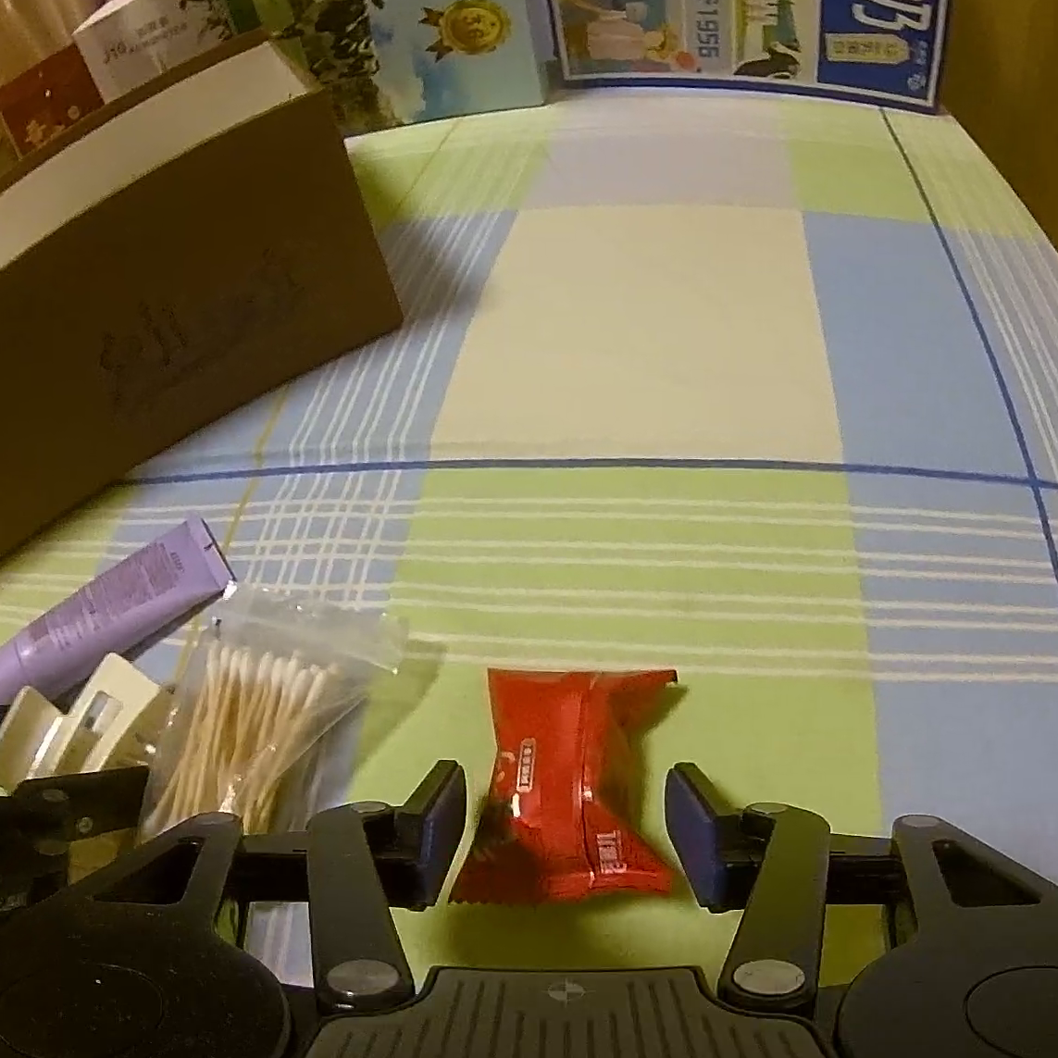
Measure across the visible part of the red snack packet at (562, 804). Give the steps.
Real span ≈ 4.9 cm
Edge pixels: (561, 901), (565, 673)
Apparent span = sqrt((565 - 561)^2 + (901 - 673)^2) = 228 px
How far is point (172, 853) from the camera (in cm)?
7.9
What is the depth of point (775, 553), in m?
0.208
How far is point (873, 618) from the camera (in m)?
0.194
